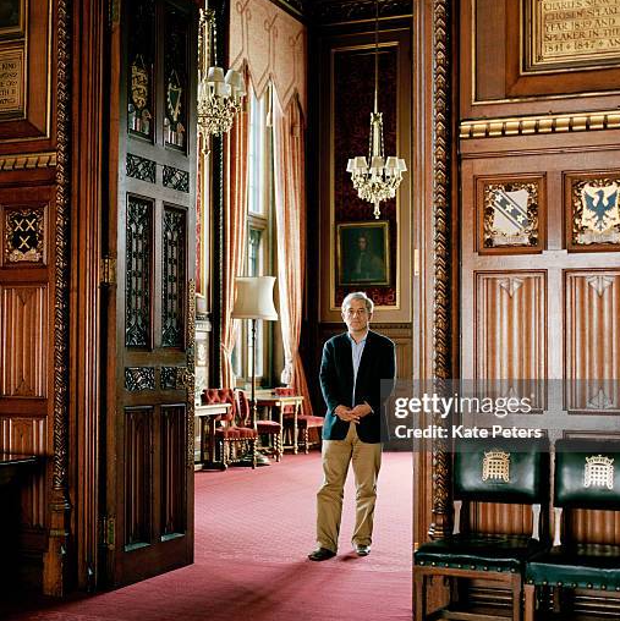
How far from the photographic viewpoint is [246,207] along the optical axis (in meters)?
13.6

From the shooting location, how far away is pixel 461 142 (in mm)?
5253

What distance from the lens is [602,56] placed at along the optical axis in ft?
16.4

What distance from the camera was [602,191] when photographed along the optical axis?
5.01 m

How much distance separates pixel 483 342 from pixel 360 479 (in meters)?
2.15

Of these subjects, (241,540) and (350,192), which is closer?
(241,540)

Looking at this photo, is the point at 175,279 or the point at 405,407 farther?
the point at 405,407

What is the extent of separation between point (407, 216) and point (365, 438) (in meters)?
8.60

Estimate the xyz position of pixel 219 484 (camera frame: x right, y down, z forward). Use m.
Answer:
(-0.88, 1.69, 10.52)

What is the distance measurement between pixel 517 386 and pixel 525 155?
110cm

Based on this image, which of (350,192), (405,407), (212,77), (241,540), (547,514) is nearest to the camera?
(547,514)

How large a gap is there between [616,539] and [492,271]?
1358 millimetres

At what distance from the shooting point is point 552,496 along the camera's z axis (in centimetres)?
511

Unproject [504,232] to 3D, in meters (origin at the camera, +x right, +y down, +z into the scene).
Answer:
(0.93, -0.37, 5.17)

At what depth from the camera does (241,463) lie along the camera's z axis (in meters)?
12.4

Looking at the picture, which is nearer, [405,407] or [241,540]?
[241,540]

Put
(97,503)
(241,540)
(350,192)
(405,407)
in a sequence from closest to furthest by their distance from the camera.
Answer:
1. (97,503)
2. (241,540)
3. (405,407)
4. (350,192)

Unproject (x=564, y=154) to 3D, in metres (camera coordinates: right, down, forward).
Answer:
(1.20, -0.73, 5.07)

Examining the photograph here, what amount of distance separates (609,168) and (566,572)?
1859 mm

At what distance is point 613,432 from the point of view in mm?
4944

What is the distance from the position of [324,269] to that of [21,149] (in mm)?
9674

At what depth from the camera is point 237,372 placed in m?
13.8

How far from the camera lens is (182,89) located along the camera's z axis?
22.3 feet
